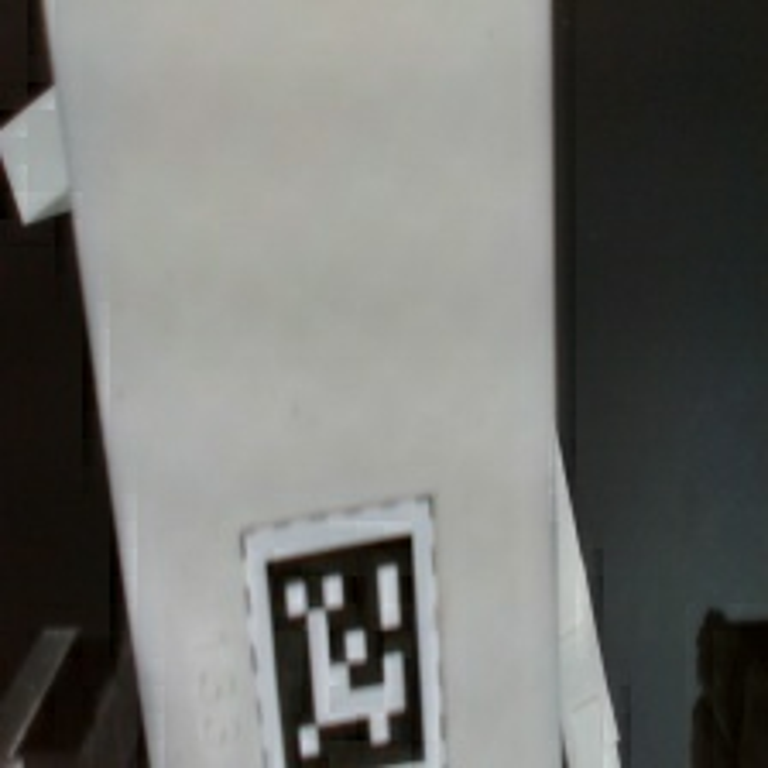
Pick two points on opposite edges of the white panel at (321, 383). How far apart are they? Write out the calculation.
Real span ≈ 5.6 cm
Opposite edges: (97, 385), (553, 382)
Span in the image = sqrt((553 - 97)^2 + (385 - 382)^2) = 456 px
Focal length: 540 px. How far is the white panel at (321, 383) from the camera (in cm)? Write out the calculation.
Distance from the camera = focal length * real span / span in the image = 540 * 5.6 / 456 = 6.6 cm
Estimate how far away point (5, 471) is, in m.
0.250
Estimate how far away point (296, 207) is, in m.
0.063
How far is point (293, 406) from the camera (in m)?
0.067
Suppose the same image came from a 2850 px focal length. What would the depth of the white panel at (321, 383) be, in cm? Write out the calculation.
Distance from the camera = focal length * real span / span in the image = 2850 * 5.6 / 456 = 35.0 cm
